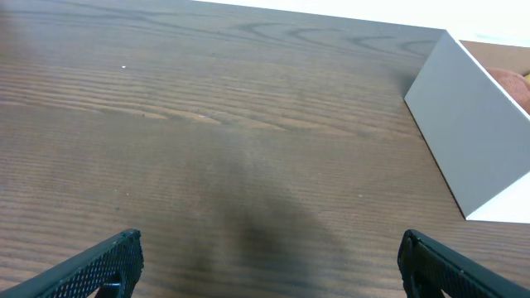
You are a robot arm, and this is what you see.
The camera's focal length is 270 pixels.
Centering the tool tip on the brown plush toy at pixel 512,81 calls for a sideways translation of 233 millimeters to the right.
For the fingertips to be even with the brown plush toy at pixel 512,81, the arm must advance 186 millimeters.
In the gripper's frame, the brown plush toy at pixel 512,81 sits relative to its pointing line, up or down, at 19 millimeters up.
